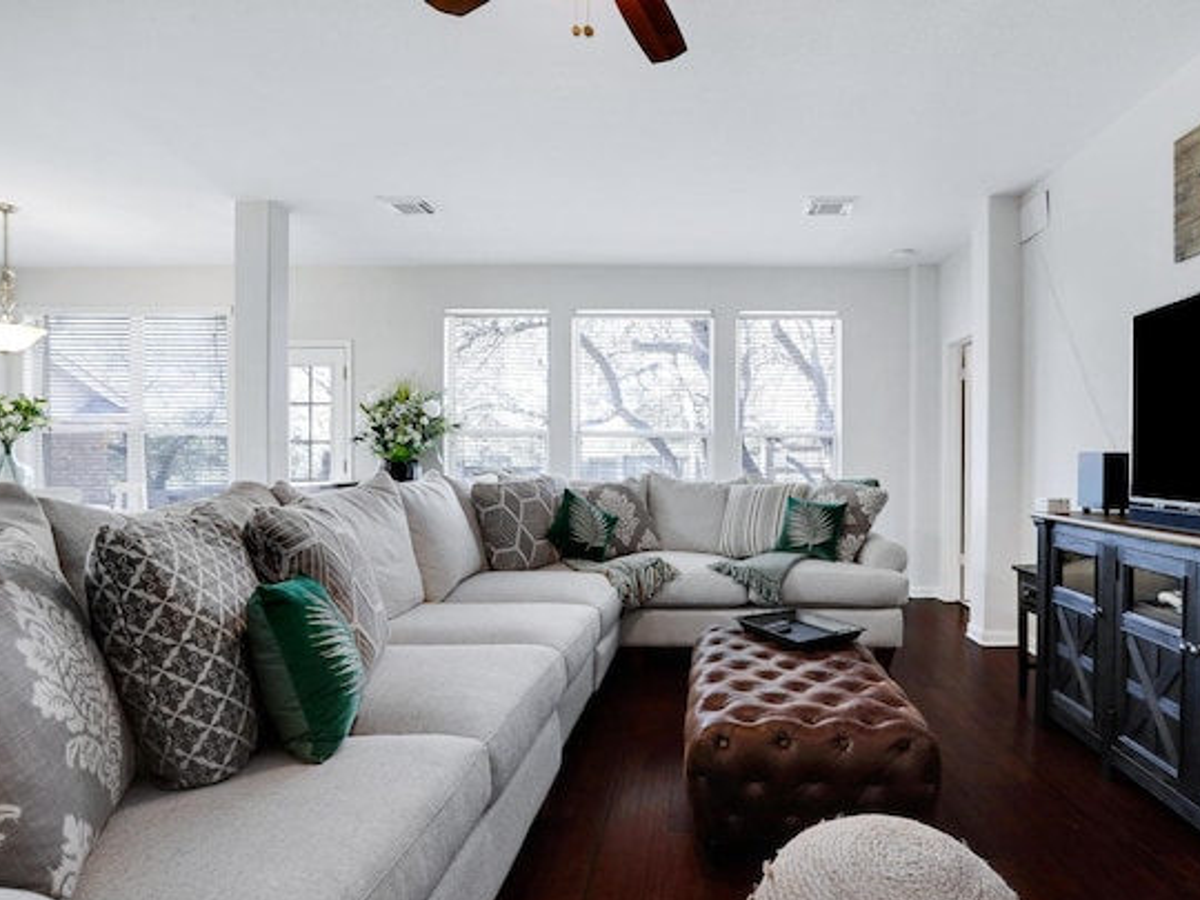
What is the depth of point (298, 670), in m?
1.258
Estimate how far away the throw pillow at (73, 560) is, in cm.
122.7
